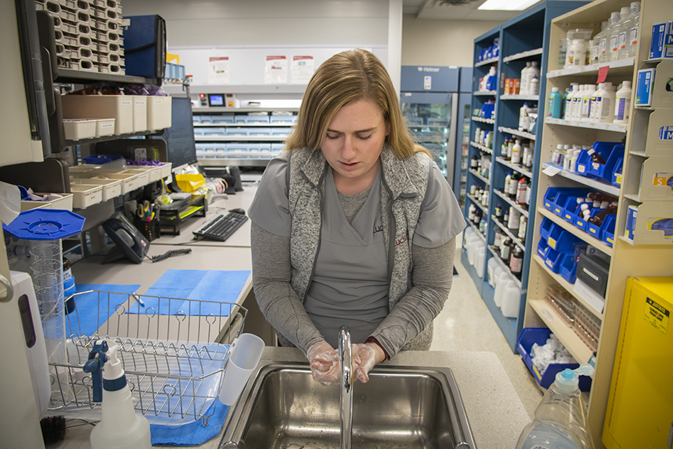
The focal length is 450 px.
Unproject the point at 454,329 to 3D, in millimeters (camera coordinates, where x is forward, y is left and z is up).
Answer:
(3628, -955, -847)

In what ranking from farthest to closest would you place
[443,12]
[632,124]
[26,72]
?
[443,12]
[632,124]
[26,72]

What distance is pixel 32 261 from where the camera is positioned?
1240mm

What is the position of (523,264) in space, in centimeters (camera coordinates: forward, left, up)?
(314, -132, -28)

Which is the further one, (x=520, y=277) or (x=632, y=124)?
(x=520, y=277)

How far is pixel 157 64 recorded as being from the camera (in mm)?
2435

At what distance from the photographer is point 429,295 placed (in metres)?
1.33

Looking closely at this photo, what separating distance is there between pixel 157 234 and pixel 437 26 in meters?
6.58

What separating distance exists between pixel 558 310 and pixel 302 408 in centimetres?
228

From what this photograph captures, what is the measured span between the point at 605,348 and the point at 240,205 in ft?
8.72

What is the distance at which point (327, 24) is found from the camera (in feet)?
18.0

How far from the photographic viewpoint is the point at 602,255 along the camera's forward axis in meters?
2.46

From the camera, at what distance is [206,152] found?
557 cm

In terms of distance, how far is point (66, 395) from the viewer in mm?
1057

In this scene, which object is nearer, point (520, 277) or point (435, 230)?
point (435, 230)

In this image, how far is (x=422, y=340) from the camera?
1477 mm

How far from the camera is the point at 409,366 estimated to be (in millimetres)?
1199

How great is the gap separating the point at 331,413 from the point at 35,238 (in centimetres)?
87

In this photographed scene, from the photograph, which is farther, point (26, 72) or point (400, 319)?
point (400, 319)

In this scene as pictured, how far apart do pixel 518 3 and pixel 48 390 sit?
23.2ft

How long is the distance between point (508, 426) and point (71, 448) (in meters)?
0.95

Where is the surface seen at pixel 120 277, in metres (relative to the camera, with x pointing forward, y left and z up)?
(2.13, 1.02, -0.25)

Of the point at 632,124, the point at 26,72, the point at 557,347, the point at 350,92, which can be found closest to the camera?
the point at 26,72
